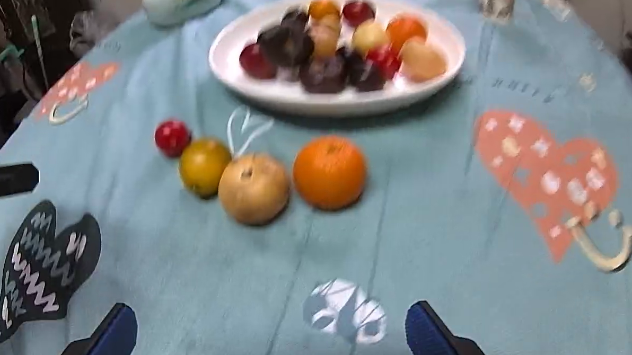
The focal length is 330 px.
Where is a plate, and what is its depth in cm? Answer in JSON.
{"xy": [278, 95], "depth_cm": 22.3}
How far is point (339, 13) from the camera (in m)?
0.324
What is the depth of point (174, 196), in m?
0.236
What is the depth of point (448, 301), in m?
0.159
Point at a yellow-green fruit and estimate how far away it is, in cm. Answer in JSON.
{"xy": [204, 159], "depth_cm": 21.2}
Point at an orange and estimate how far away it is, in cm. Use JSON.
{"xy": [328, 171], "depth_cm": 18.4}
